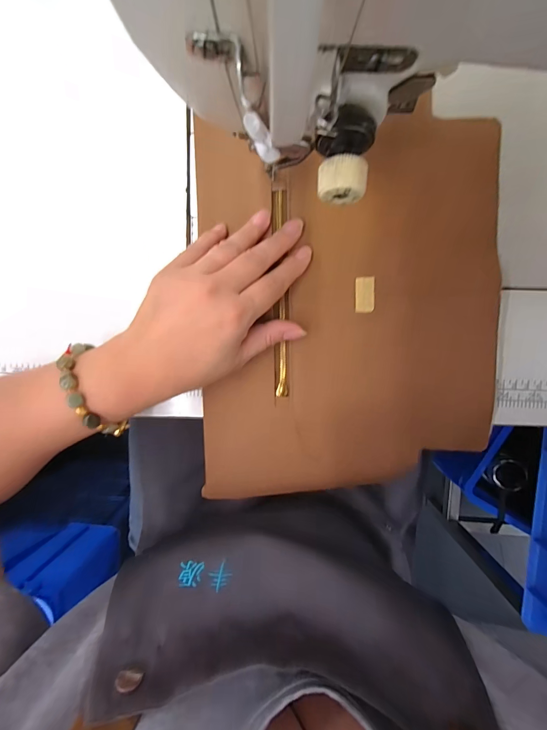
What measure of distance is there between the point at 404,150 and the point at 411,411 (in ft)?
0.672

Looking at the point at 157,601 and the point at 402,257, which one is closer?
the point at 157,601

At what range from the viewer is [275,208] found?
0.826 ft

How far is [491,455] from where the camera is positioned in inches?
26.40

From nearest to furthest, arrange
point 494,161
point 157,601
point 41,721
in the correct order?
point 41,721
point 157,601
point 494,161

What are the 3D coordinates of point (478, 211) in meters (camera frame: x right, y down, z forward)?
(0.160, -0.119, 0.243)

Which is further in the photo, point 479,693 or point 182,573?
point 182,573

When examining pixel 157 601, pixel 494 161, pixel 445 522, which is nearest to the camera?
pixel 157 601

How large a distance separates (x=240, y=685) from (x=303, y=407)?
17.9cm

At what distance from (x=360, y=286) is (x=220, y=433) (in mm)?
168

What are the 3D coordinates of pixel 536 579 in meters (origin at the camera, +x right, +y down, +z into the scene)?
(0.433, 0.353, 0.514)

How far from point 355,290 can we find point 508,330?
130 millimetres

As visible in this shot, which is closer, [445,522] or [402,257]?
[402,257]

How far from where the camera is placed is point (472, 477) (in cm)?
68.8

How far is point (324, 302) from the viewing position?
256mm

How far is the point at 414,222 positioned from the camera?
0.809 feet

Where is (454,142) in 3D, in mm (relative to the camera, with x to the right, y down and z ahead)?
(139, -170, 239)

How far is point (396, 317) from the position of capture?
0.817 feet

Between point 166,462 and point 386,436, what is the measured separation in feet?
0.801

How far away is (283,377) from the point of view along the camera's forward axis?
0.260 m

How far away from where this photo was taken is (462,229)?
0.243 meters

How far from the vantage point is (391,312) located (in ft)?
0.818
